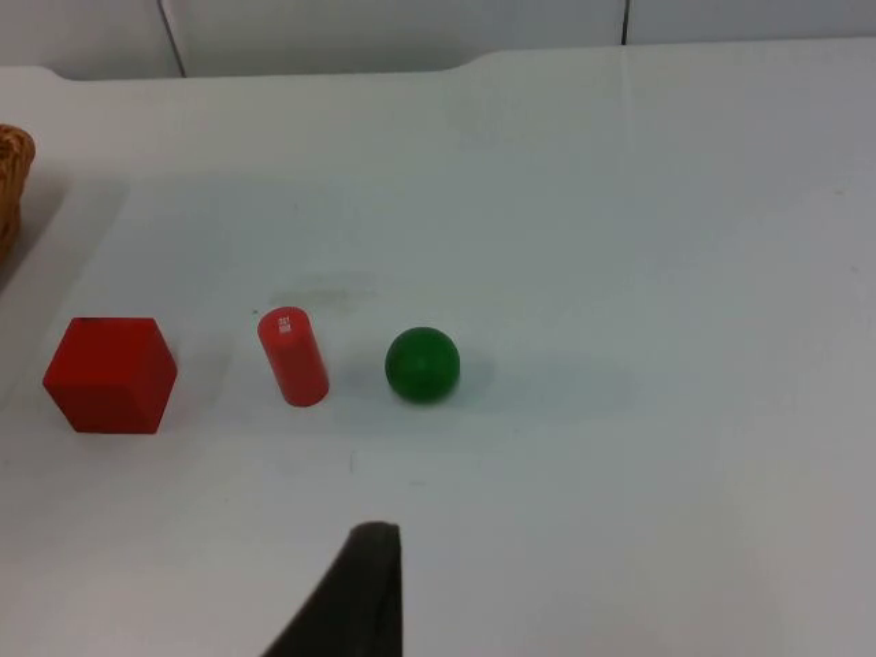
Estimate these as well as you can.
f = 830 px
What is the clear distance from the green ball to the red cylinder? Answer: Around 3.6 cm.
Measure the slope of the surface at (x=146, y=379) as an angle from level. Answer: Around 89°.
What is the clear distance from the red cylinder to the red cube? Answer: Around 6.5 cm.
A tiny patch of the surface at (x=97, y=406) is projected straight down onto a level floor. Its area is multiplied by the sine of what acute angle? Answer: Around 0°.
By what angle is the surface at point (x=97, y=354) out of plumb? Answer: Around 89°.
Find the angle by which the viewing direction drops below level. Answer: Around 48°.
